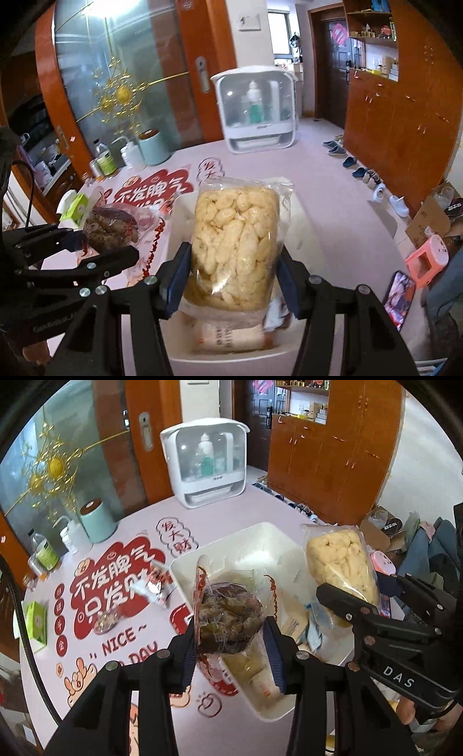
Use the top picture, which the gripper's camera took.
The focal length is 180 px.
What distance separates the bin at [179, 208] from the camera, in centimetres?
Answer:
~36.8 centimetres
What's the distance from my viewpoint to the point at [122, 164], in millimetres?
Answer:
~747 millimetres
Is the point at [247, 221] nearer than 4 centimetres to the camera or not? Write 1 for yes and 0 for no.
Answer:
0
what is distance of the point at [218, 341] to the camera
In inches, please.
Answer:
~8.2 inches
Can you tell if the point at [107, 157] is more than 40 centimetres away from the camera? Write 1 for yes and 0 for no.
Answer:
1
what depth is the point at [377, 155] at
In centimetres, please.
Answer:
~135.1 centimetres
